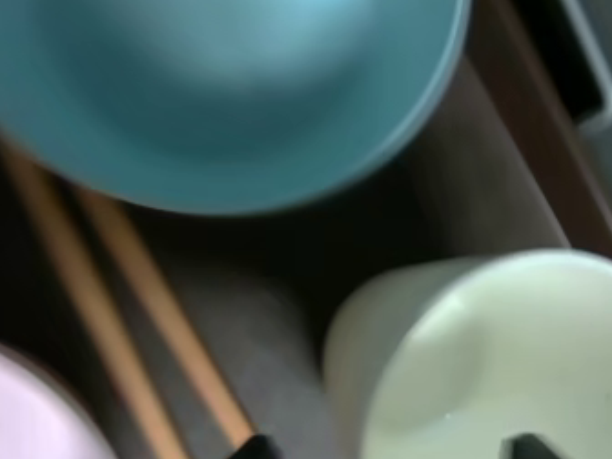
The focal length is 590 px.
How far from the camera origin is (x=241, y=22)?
17.9cm

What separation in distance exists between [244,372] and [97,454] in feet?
0.153

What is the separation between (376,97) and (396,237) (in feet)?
0.179

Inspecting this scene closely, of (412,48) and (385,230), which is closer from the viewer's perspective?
(412,48)

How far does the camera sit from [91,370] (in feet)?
0.579

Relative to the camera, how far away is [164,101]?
0.176 meters

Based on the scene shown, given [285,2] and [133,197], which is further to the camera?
[285,2]

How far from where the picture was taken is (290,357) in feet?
0.612

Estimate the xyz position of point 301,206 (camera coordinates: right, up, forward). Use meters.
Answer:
(-0.001, 0.007, 0.187)

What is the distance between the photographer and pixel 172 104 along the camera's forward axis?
17.7 cm

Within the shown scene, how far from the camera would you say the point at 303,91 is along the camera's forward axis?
0.177 meters

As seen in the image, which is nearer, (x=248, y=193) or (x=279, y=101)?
(x=248, y=193)

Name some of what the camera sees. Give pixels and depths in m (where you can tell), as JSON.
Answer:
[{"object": "light blue bowl", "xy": [181, 53], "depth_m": 0.178}, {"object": "small white cup", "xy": [547, 381]}]

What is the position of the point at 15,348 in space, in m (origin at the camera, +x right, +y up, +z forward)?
(-0.079, -0.033, 0.173)

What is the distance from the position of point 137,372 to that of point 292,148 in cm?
7.9

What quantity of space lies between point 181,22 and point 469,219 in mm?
108

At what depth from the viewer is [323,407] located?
0.616ft

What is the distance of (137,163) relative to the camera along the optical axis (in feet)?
0.492
